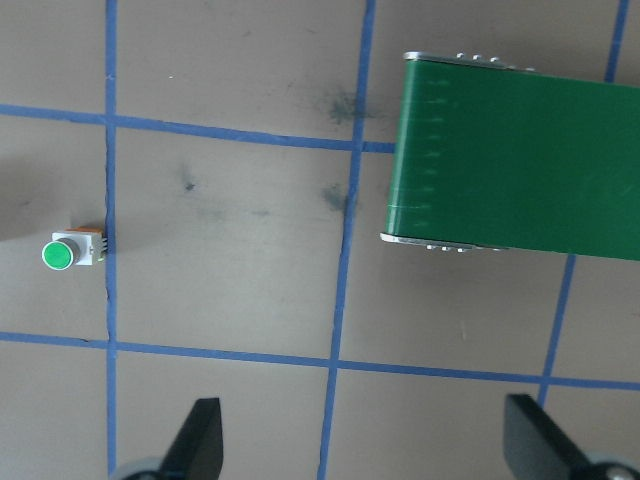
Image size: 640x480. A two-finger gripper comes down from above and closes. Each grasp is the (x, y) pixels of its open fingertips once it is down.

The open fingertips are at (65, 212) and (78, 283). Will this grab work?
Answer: Yes

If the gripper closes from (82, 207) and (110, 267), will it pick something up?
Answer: No

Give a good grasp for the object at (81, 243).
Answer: [[57, 218], [90, 276]]

